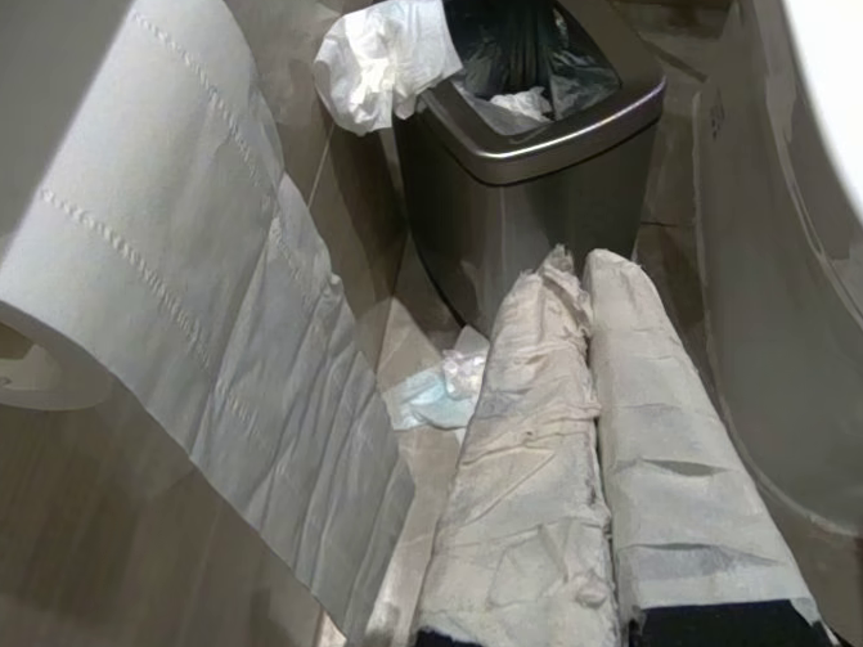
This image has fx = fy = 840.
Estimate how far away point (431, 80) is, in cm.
62.6
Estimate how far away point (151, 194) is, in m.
0.20
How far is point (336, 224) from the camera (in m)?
0.68
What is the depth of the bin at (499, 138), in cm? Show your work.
Real span ≈ 21.6 cm
Endpoints: (399, 153), (658, 115)
Span in pixels = √((658 - 399)² + (153 - 115)²) = 262 px
Distance from the camera = focal length · real span / span in pixels = 840 · 21.6 / 262 = 69.3 cm
